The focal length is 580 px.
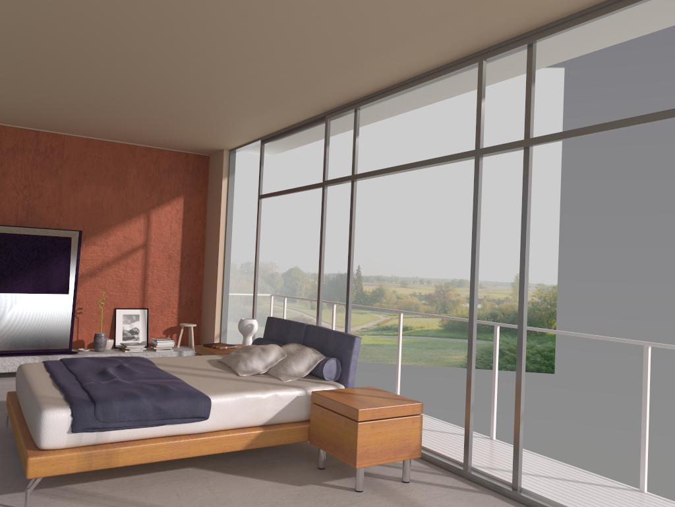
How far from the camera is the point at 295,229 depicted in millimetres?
25522

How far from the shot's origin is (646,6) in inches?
140

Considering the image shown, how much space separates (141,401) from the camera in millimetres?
3792

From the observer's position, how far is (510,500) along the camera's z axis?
153 inches

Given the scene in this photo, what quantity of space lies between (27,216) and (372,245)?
60.2 ft

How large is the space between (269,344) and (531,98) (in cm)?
297

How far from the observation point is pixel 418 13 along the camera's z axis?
3782mm

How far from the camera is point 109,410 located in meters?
3.69

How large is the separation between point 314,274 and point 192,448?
21.4 m

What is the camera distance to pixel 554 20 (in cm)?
380

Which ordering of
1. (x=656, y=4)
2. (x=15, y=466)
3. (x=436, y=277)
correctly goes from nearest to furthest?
1. (x=656, y=4)
2. (x=15, y=466)
3. (x=436, y=277)

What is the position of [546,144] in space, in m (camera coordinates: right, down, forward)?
(8.72, -4.52, 24.35)

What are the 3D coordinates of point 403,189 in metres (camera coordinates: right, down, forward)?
(2.81, -2.72, 25.01)

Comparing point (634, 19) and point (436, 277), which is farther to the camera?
point (436, 277)

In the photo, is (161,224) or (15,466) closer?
(15,466)

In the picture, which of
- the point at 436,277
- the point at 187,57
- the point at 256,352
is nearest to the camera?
the point at 187,57

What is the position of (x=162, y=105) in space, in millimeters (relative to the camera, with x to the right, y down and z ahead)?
(-1869, -1581, 6244)

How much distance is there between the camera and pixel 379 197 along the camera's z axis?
25.1m

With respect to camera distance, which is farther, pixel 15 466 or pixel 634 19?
pixel 15 466

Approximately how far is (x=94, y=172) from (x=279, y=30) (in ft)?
16.1

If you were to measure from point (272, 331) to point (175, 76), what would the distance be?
8.66ft

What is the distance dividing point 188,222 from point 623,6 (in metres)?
6.68

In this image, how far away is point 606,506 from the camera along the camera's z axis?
3674mm
